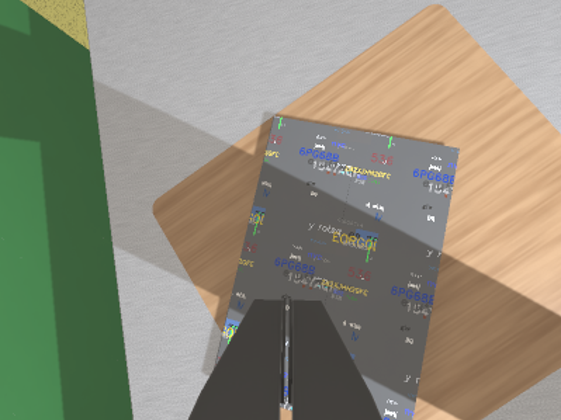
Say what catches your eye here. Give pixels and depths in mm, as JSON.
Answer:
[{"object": "book", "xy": [352, 247], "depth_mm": 320}]

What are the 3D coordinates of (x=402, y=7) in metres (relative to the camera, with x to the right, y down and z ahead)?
(0.112, -0.186, 0.337)

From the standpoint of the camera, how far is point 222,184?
1.164 ft

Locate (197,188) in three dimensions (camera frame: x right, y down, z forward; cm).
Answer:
(-7.6, -2.1, 35.9)

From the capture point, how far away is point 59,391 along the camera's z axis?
2.253 ft

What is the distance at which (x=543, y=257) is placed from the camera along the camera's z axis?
0.305 metres

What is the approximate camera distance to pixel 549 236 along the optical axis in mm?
305

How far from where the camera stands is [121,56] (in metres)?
0.384

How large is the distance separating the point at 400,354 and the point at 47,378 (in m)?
0.613

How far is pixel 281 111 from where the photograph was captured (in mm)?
350

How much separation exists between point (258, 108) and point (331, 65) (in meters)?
0.078

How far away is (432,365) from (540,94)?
0.238 metres

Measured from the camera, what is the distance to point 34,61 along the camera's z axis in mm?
759

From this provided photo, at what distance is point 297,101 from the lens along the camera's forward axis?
0.348m
